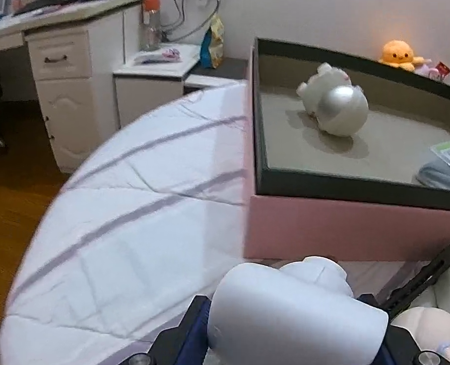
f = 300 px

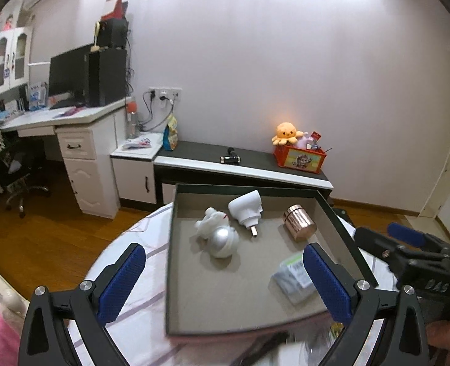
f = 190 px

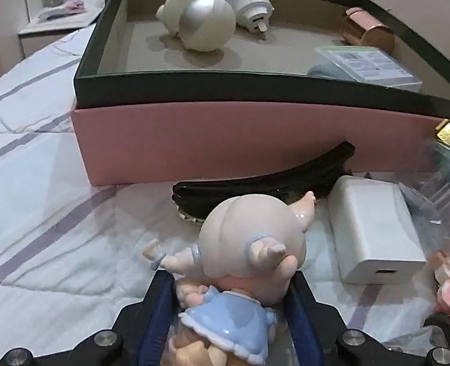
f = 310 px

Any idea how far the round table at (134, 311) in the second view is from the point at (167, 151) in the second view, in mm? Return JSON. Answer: {"value_mm": 1141}
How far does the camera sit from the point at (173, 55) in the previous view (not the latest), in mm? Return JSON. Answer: {"value_mm": 1049}
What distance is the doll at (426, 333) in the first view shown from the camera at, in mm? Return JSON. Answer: {"value_mm": 94}
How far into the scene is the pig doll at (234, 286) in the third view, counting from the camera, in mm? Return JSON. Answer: {"value_mm": 101}
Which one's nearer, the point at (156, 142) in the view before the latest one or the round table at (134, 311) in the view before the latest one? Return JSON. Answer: {"value": "round table at (134, 311) in the view before the latest one"}
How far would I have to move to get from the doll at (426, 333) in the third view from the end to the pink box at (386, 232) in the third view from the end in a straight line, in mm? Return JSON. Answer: {"value_mm": 61}
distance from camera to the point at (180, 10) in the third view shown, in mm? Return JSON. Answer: {"value_mm": 225}
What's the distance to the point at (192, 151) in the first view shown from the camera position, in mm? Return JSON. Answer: {"value_mm": 229}
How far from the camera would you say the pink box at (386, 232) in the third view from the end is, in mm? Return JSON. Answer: {"value_mm": 143}
